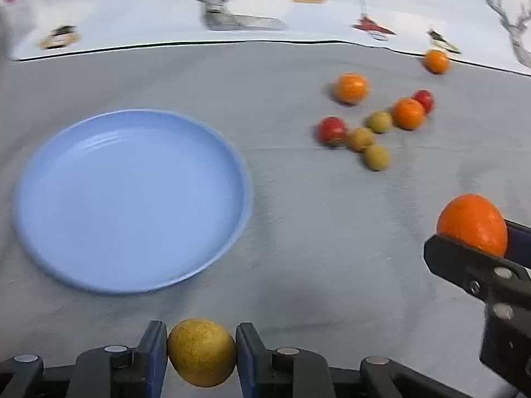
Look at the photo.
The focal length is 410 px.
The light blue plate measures 199 millimetres across.
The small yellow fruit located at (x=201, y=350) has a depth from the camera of 131 millimetres.
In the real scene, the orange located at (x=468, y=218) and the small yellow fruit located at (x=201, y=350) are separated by 139 millimetres, point to point.
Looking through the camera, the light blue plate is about 353 millimetres away.
